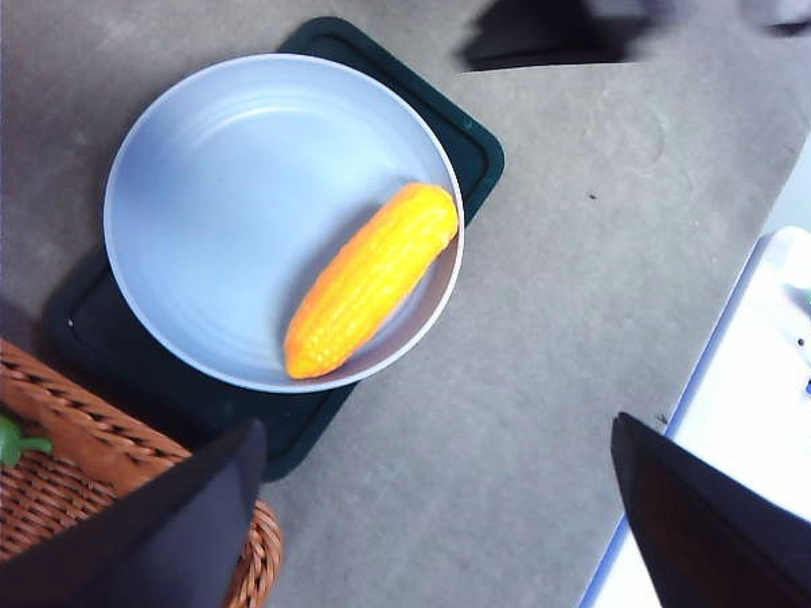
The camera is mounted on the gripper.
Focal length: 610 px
- Panning which way, right or left, would be a mistake if you want the green pepper at 14,443 centred in the shot?
- Right.
- If you were aiming the camera, would you swing it left or right to put the wicker basket at 109,452 dead centre?
- Left.
